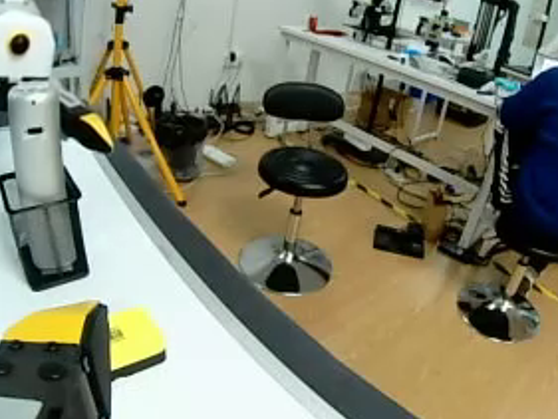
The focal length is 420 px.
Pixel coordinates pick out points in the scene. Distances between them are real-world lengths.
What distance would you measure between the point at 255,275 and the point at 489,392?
0.97m

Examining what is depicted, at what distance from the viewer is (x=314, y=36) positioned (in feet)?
7.53

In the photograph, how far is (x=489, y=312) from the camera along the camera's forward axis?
1.52 meters

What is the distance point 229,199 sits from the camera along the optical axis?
2118 millimetres

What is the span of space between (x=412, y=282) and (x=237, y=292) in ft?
4.64

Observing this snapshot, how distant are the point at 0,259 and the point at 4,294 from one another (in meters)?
0.06

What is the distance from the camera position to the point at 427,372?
129.5cm

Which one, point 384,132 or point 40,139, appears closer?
point 40,139

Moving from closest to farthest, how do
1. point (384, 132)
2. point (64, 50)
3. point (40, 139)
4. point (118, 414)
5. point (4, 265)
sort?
1. point (118, 414)
2. point (40, 139)
3. point (4, 265)
4. point (64, 50)
5. point (384, 132)

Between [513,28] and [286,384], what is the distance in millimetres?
4227

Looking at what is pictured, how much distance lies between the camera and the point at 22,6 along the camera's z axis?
0.35 meters

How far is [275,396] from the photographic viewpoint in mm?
332

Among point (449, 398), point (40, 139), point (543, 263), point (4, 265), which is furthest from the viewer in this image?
point (543, 263)

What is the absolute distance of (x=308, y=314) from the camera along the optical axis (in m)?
1.51

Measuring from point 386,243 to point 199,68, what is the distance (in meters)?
1.84

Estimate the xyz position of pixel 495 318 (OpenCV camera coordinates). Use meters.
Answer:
(0.842, 0.476, 1.494)

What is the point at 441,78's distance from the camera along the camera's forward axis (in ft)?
5.99

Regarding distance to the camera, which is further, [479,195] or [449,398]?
[479,195]

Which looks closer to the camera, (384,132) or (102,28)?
(102,28)

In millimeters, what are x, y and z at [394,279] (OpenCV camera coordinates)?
(475, 304, 1716)

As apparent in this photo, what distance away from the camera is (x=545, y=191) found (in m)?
1.12

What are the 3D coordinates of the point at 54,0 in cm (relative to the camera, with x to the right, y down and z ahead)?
(-132.2, -107.8, 190.8)

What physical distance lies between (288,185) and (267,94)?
0.41 m
